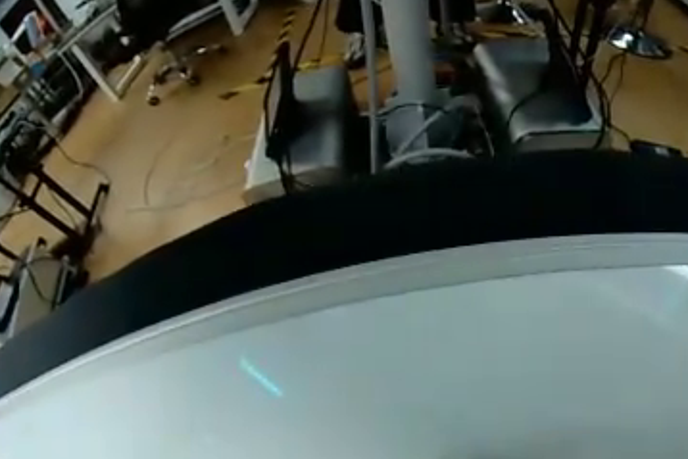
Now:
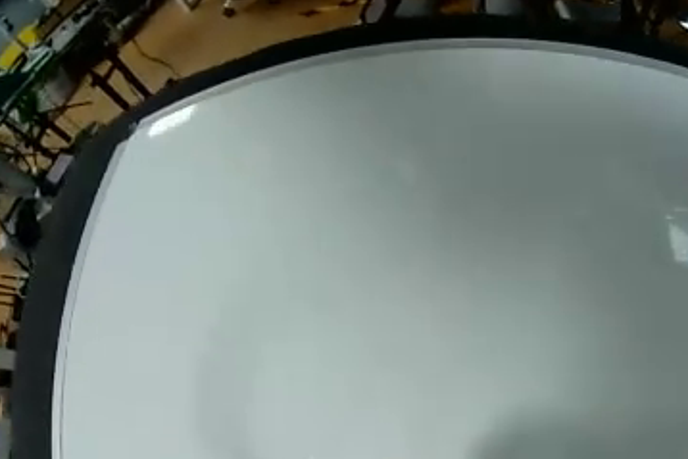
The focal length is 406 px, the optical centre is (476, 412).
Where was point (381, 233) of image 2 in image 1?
out of view
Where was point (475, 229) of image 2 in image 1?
out of view
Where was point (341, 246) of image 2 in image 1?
out of view
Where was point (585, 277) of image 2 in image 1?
out of view
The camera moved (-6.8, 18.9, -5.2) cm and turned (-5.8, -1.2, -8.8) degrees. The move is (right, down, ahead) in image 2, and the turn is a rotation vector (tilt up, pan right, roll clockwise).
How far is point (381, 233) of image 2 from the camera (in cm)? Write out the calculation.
In image 1: out of view, so can't triangulate
Estimated depth ≈ 18.6 cm
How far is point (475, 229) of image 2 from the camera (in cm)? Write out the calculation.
In image 1: out of view, so can't triangulate
Estimated depth ≈ 18.6 cm
